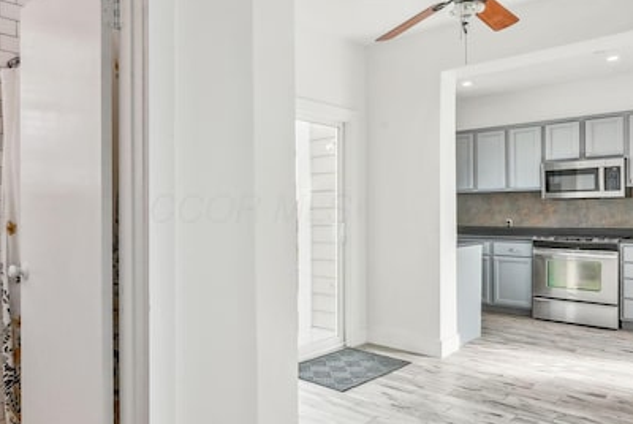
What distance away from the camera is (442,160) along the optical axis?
14.5 ft

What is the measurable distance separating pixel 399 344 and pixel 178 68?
3680 mm

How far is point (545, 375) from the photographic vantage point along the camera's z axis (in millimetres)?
3979

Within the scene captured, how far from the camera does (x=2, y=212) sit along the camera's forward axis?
2.24 m

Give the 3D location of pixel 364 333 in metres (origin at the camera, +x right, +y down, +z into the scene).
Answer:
(0.42, 1.12, 4.78)

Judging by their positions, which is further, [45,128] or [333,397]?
[333,397]

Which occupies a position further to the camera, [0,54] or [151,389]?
[0,54]

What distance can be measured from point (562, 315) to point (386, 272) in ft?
7.62

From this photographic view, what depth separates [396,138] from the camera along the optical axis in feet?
15.3

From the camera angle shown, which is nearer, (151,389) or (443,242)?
(151,389)

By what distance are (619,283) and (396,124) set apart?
2900 mm

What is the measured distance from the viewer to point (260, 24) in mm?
1818

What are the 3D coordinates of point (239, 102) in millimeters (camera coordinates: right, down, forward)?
(-264, -372, 1689)

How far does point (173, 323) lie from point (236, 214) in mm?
418

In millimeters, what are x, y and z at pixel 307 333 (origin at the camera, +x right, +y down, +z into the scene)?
(-98, 1111, 4684)

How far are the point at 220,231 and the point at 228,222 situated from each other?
0.05 meters

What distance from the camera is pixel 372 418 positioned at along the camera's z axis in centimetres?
307

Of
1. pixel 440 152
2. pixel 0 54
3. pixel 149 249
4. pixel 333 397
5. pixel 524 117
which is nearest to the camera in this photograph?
pixel 149 249

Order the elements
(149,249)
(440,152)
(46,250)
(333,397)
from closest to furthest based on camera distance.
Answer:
(149,249), (46,250), (333,397), (440,152)

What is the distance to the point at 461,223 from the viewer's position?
7302 mm

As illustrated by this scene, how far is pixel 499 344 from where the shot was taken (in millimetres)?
4892

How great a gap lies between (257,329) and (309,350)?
256cm

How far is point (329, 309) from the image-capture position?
15.3 ft
